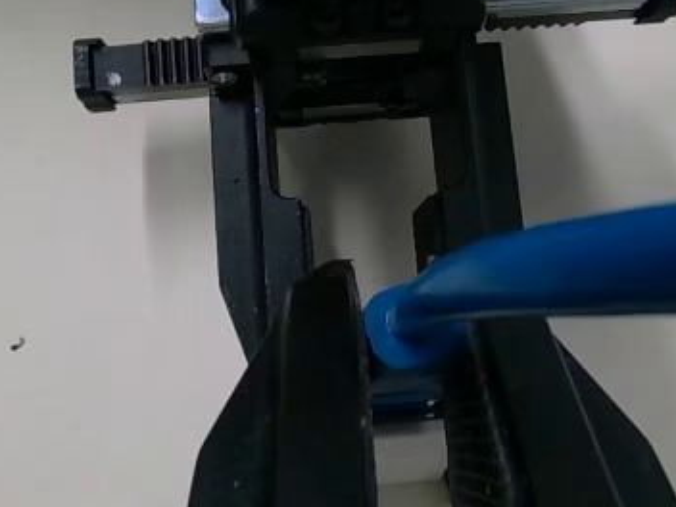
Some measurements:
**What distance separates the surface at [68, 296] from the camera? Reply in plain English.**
The camera is 6.3 inches from the surface at [68, 296].

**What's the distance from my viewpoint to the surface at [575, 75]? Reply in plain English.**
Approximately 7.0 inches.

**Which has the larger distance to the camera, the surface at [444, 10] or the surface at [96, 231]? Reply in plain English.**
The more distant is the surface at [96, 231].

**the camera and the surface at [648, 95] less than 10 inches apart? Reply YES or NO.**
YES

